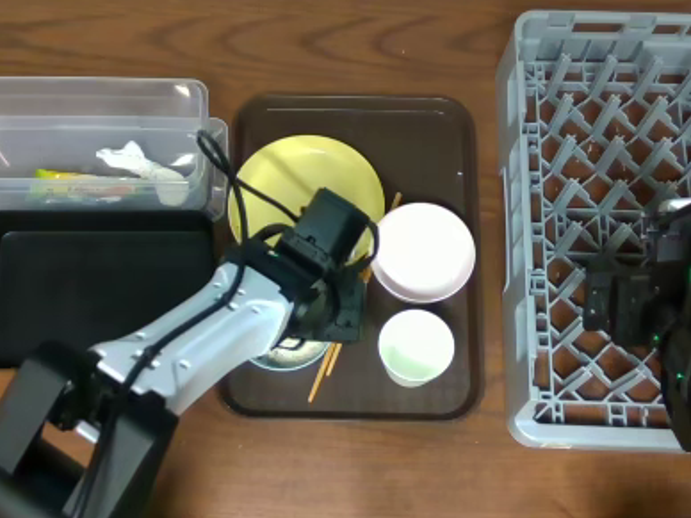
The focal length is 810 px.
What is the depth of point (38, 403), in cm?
45.6
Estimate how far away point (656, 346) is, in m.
0.662
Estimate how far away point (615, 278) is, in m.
0.700
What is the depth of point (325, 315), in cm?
76.0
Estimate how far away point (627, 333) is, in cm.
71.1
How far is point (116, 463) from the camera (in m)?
0.444
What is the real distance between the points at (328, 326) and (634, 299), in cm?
28.0
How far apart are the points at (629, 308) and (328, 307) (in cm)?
26.5
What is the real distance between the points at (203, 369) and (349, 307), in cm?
29.6
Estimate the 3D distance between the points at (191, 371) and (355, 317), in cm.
31.3
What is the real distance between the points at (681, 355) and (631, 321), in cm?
9.0
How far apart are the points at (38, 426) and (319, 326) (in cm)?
35.6
